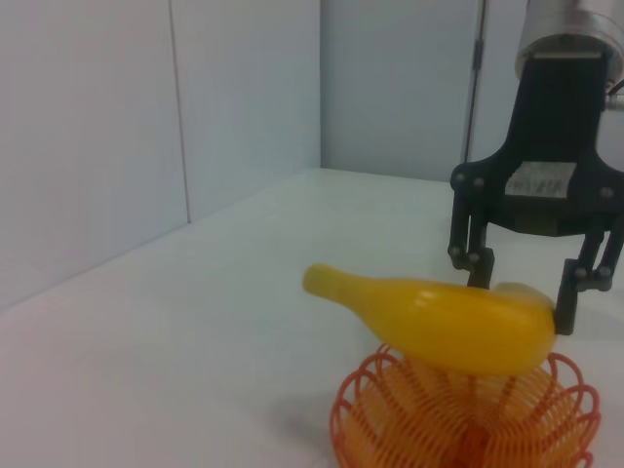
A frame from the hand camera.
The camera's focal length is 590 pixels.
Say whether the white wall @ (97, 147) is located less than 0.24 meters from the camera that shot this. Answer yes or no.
No.

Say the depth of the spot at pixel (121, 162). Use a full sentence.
The picture puts the spot at pixel (121, 162) at a depth of 0.624 meters.

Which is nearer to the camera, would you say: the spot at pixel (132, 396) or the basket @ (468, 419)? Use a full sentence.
Of the spot at pixel (132, 396) and the basket @ (468, 419), nearest the camera position is the basket @ (468, 419).

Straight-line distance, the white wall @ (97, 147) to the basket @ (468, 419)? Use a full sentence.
From the white wall @ (97, 147) to the basket @ (468, 419) it is 0.431 meters.

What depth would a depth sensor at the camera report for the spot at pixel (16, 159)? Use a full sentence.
From where the picture was taken, the spot at pixel (16, 159) is about 0.511 meters away.

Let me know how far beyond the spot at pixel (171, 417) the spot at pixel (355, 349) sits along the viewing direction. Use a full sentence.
Seen from the camera, the spot at pixel (355, 349) lies further off than the spot at pixel (171, 417) by about 0.079 meters.

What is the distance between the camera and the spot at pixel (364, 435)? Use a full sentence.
The distance from the camera to the spot at pixel (364, 435) is 0.324 meters.

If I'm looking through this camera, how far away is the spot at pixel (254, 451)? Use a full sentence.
From the viewpoint of this photo, the spot at pixel (254, 451) is 0.355 meters away.

